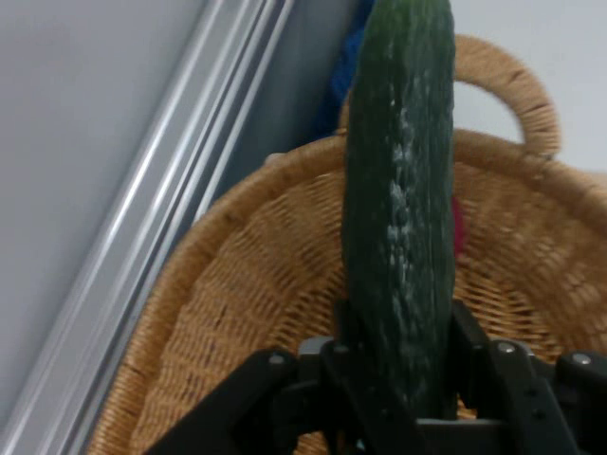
- How far back from the lens is the cucumber (metres)? No need to be exact.
- It's about 0.15 m away.
